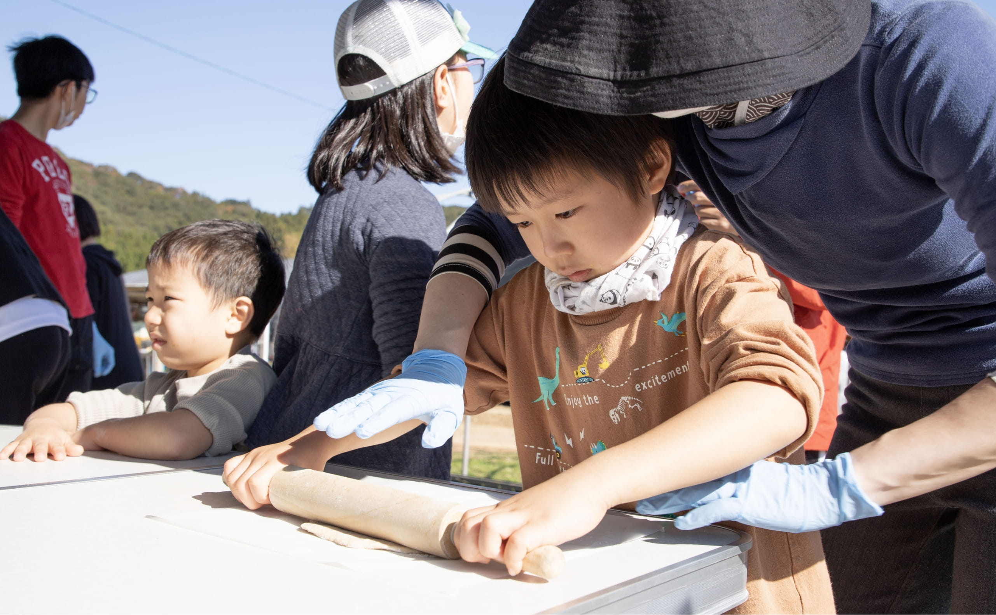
Judging by the image, how wide do you think the wooden rolling pin is?
Answer:
Something like 0.041 m.
How much jaw opening does the striped sleeve at (480, 248) require?
Answer:
Probably around 0.114 m.
The blue glove on adult hand at (772, 498) — depth?
Answer:
0.893 m, roughly.
What's the distance from my viewpoint to the flattened dough?
Answer:
Close to 0.866 m.
